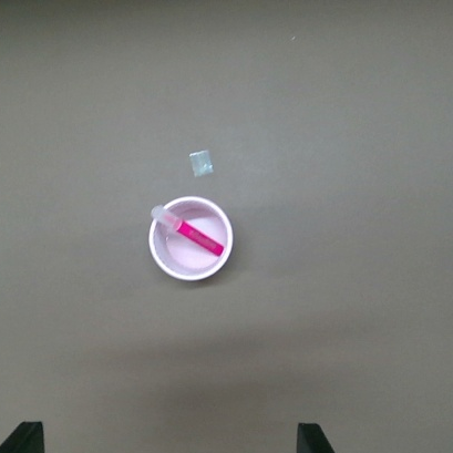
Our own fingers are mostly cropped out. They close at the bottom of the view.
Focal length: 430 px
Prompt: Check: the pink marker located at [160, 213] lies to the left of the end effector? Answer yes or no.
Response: Yes.

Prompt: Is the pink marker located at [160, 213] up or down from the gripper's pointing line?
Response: Up.

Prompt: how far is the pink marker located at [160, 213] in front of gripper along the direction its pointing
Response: Approx. 30.5 cm.

